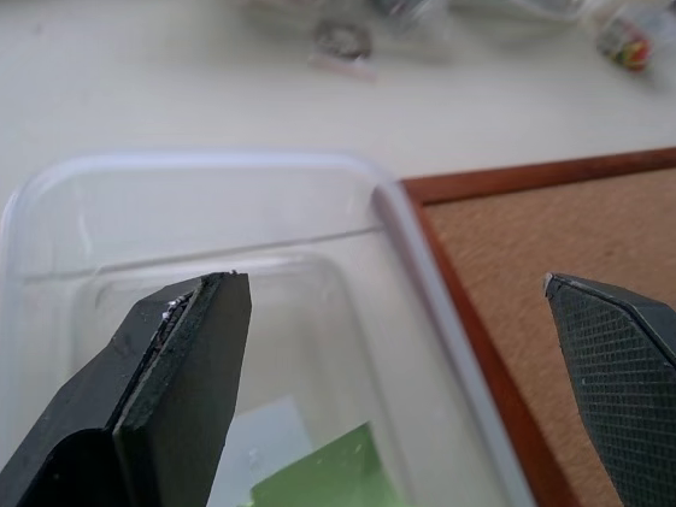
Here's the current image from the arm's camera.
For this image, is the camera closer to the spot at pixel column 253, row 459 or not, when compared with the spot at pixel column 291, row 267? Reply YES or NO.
YES
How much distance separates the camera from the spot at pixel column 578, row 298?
The camera is separated from the spot at pixel column 578, row 298 by 3.5 inches.
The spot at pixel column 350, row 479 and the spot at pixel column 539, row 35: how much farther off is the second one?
The front-to-back separation from the spot at pixel column 350, row 479 back to the spot at pixel column 539, row 35 is 8.4 inches.
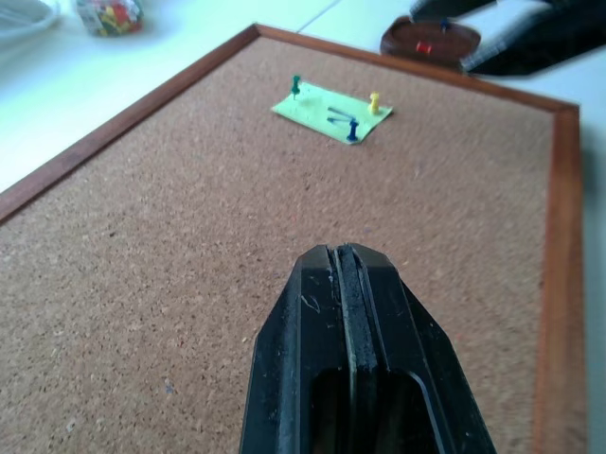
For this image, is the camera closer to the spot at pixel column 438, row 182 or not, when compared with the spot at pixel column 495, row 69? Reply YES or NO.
NO
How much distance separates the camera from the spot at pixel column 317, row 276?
The camera is separated from the spot at pixel column 317, row 276 by 2.9 inches.
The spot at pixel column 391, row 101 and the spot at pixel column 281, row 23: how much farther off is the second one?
The front-to-back separation from the spot at pixel column 391, row 101 back to the spot at pixel column 281, row 23 is 2.5 inches.
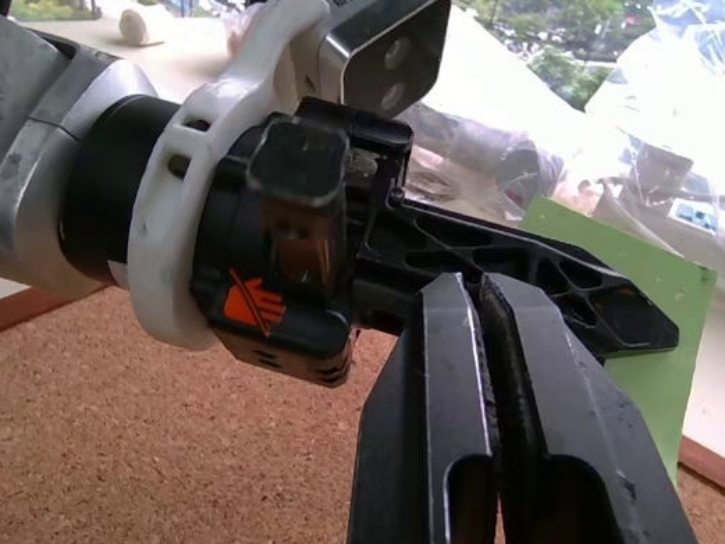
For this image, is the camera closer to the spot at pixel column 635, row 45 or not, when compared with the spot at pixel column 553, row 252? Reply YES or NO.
NO
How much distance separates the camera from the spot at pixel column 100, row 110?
The camera is separated from the spot at pixel column 100, row 110 by 4.9 inches.
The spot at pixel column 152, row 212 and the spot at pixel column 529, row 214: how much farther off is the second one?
The front-to-back separation from the spot at pixel column 152, row 212 back to the spot at pixel column 529, row 214 is 1.6 inches.
